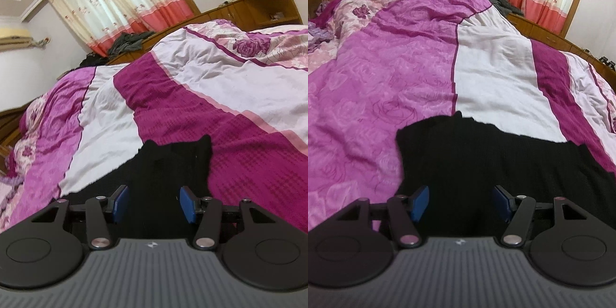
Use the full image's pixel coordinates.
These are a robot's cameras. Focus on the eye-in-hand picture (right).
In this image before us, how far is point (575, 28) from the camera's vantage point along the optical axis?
5.652 ft

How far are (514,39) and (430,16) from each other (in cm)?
40.1

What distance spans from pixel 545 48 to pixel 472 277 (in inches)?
29.06

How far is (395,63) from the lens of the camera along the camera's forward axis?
1.338 feet

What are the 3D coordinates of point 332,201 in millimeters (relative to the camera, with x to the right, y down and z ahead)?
(-147, 56, 156)

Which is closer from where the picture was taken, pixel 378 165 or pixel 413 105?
pixel 378 165

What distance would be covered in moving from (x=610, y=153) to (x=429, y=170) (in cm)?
54.1

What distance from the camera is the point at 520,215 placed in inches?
3.16

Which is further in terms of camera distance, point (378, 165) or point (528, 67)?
point (528, 67)

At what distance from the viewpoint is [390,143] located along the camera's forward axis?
0.24 m

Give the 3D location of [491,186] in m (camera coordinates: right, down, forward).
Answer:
(0.036, 0.040, 0.210)

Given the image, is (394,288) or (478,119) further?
(478,119)

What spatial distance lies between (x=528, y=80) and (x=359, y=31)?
0.66 metres

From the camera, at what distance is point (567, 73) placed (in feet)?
1.78

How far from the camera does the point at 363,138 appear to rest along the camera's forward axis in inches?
8.68

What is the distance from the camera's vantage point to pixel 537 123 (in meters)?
0.39

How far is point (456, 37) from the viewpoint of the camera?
23.17 inches
